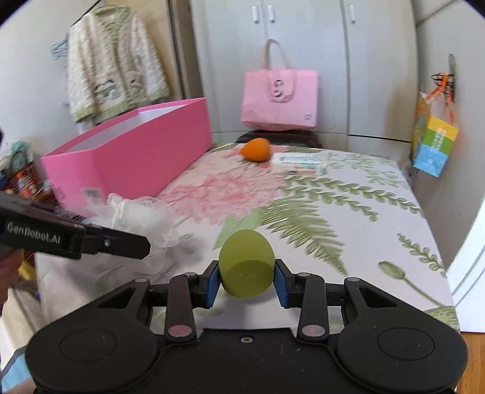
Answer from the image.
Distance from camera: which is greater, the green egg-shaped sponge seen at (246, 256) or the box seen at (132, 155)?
the box
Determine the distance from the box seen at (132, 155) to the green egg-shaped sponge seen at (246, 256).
roughly 0.226 metres
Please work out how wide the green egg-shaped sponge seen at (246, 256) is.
roughly 0.032 metres
